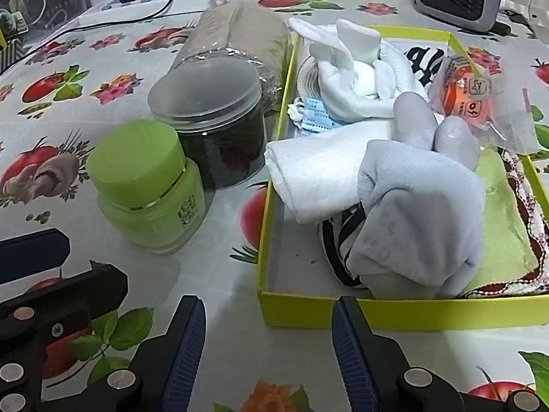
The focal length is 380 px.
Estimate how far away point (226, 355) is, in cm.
16.9
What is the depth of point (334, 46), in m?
0.17
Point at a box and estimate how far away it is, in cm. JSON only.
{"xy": [306, 277], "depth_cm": 18.9}
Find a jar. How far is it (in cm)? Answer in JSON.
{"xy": [150, 189], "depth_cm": 17.6}
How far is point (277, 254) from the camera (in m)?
0.20
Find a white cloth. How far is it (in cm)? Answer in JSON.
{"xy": [313, 173], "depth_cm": 17.5}
